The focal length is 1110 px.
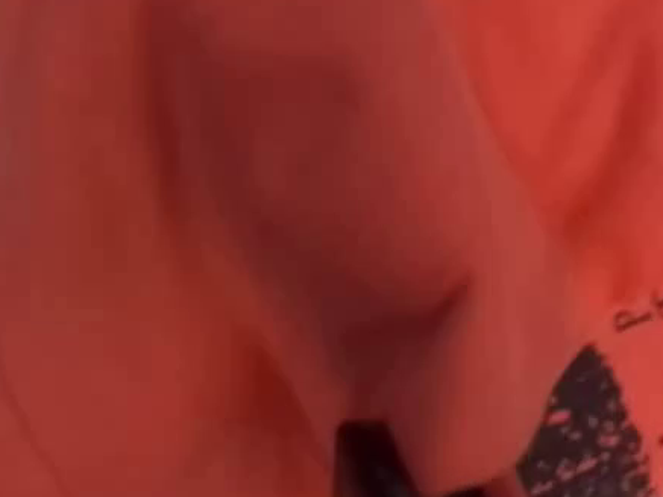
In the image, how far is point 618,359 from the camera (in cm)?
25.0

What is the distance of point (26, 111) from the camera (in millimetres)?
190

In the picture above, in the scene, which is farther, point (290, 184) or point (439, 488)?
point (290, 184)

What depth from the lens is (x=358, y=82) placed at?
175 mm

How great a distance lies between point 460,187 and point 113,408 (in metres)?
0.077

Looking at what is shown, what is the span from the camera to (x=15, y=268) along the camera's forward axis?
0.655 ft

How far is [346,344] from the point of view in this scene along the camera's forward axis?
178 mm

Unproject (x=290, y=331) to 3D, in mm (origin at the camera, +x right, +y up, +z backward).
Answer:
(-7, -14, -185)

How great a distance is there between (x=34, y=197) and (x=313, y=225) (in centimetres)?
5.2

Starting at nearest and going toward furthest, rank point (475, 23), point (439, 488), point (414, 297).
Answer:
point (439, 488) < point (414, 297) < point (475, 23)

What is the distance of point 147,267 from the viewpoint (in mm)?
197

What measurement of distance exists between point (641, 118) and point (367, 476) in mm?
107

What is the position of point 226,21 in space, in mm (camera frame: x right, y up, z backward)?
(-17, 36, -181)

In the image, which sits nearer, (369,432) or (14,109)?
(369,432)

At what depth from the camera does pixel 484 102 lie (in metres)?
0.218

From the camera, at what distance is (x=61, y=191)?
0.634ft

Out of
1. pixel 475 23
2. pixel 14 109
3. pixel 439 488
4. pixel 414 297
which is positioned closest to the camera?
pixel 439 488

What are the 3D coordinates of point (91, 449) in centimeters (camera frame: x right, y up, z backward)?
(-4.6, -3.8, -20.6)

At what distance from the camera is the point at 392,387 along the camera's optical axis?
168mm

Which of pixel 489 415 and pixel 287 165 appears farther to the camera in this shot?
pixel 287 165

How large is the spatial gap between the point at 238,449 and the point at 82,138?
0.064 meters

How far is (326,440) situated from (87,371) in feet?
0.162

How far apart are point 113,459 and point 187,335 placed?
1.17 inches
